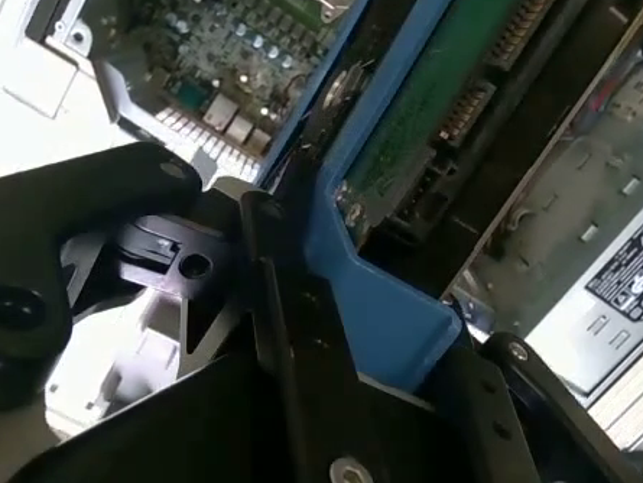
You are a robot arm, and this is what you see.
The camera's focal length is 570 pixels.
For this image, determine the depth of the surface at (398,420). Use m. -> 0.095
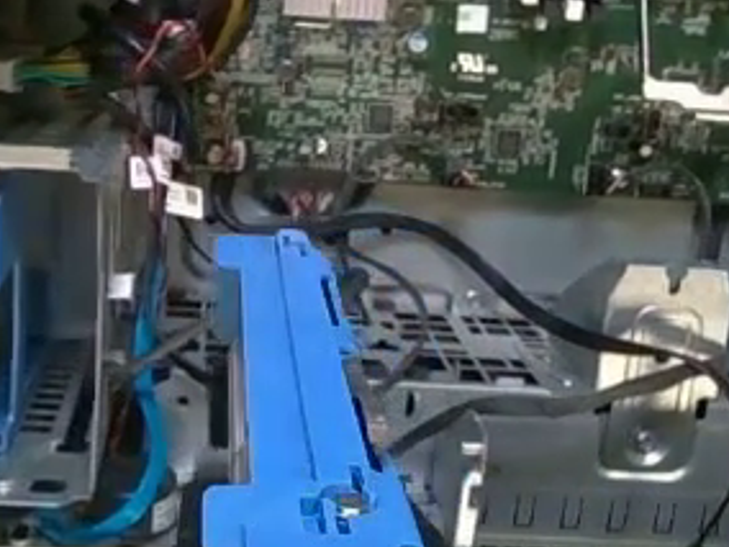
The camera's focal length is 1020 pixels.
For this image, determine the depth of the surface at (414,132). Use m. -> 0.468
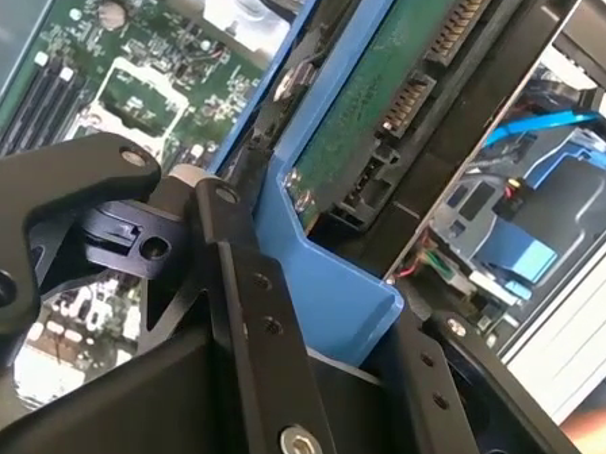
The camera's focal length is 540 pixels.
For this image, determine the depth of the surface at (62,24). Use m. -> 0.408
